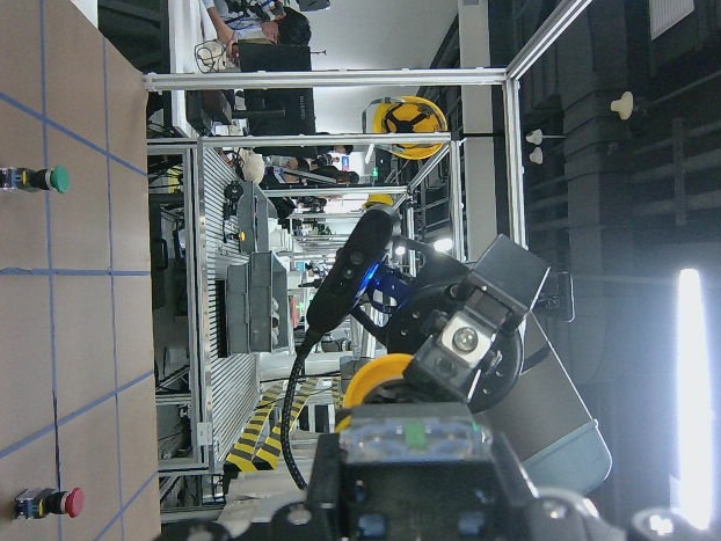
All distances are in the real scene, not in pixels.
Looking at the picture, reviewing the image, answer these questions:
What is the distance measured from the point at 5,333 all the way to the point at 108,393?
1.196 ft

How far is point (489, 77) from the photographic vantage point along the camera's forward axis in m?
1.40

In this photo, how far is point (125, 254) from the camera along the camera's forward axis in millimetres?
1173

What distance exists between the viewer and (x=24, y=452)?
76.7 centimetres

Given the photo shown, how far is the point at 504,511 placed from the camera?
112 millimetres

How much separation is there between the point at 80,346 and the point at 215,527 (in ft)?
3.17

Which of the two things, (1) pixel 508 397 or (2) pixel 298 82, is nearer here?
(1) pixel 508 397

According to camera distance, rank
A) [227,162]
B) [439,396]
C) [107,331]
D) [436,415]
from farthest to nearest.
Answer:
[227,162] > [107,331] > [439,396] > [436,415]

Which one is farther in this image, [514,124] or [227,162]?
[227,162]

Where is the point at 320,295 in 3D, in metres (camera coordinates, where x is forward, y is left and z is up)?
(0.338, 0.025, -0.016)

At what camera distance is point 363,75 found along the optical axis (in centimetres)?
133.7

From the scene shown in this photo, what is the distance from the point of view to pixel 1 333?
72.1cm

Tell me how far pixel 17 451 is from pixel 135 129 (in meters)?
0.77

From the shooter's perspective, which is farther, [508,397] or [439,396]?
[508,397]

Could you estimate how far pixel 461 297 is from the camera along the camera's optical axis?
0.24 meters

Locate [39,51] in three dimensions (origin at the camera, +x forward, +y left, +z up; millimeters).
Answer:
(843, 501, 343)

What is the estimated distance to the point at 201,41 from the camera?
2.05 metres

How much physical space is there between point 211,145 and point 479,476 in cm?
188.7

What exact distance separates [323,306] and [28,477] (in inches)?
26.90

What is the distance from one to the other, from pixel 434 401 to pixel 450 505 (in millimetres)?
66

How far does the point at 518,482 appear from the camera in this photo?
0.12m

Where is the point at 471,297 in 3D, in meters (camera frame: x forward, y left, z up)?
(0.219, -0.045, -0.011)

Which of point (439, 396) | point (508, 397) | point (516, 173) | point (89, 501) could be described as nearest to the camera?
point (439, 396)
